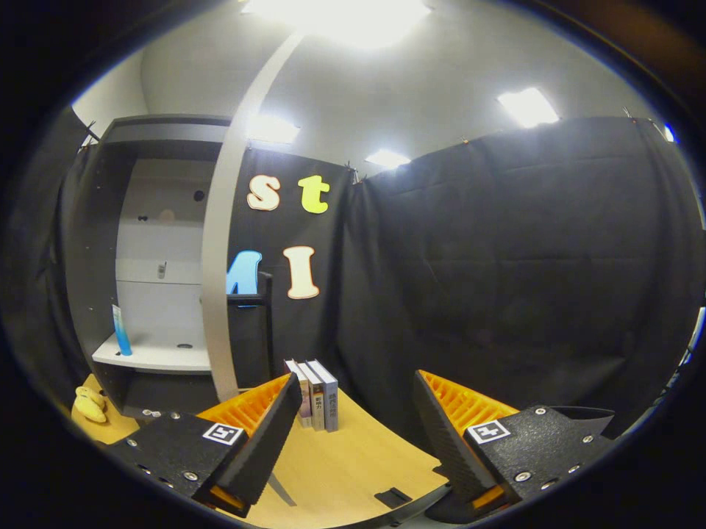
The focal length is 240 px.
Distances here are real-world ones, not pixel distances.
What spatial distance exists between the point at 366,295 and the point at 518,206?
931 millimetres

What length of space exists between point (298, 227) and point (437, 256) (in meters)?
0.826

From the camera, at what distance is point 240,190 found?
3.994 ft

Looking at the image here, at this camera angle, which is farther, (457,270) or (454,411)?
(457,270)

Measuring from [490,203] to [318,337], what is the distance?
3.900 feet

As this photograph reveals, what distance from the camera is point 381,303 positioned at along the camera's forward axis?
120.9 cm

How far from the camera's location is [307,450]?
0.403m

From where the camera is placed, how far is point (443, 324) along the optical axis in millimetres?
892

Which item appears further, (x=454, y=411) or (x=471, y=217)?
(x=471, y=217)

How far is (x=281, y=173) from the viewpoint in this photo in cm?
135.0

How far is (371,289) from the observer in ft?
4.266

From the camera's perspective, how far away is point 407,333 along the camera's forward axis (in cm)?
104.4

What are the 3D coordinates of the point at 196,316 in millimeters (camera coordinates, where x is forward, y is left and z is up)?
(617, 485, -177)

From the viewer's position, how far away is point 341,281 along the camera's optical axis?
1.473 metres

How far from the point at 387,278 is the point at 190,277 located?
89.2cm

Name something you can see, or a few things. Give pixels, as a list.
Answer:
- worktop (341,469)

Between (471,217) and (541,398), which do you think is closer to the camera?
(541,398)

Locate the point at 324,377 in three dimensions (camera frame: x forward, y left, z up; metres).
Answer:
(0.555, 0.076, -0.332)
